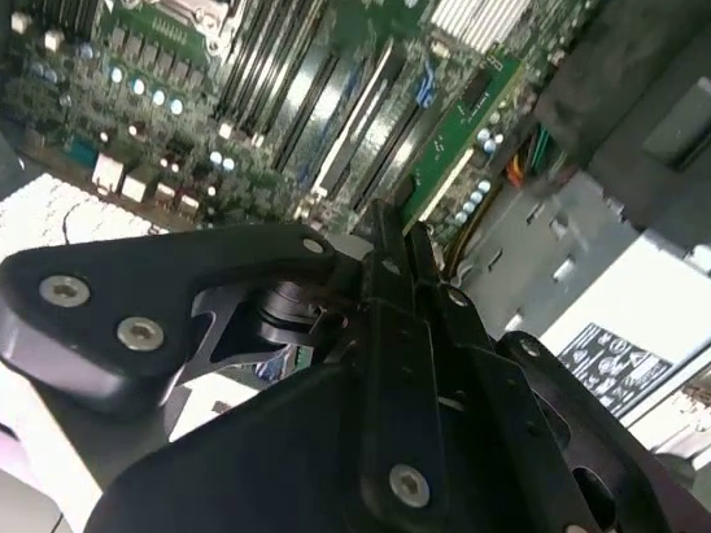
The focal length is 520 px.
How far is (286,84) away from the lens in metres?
0.325

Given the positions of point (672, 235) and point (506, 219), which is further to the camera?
point (506, 219)

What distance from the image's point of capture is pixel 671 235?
20.4cm

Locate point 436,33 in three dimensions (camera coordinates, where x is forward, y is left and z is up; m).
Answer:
(0.306, -0.049, 0.140)

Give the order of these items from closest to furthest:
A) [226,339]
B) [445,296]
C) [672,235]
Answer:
[226,339] → [445,296] → [672,235]

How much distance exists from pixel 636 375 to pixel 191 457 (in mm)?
243

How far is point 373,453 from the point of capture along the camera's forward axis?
0.066 meters

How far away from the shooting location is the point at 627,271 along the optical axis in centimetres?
21.8

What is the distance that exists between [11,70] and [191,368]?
345 mm

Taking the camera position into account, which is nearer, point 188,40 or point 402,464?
point 402,464

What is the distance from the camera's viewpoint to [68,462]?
0.067 meters

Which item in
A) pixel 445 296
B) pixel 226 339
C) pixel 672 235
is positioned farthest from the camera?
pixel 672 235

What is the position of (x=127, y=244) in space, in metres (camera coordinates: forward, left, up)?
(0.086, 0.038, 0.004)

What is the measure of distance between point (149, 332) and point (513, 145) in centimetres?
29.2

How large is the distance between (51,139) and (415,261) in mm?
314

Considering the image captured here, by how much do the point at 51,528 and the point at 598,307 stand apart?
2026 millimetres

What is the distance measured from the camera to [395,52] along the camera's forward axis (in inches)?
12.35

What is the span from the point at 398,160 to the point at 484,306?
11.6 centimetres

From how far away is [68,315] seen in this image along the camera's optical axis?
7.0 centimetres

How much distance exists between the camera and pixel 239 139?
0.334 m

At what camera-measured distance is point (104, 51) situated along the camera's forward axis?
1.068ft

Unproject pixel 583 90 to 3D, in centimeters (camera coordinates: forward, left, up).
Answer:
(25.3, -11.4, 8.8)

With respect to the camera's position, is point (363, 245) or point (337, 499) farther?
point (363, 245)
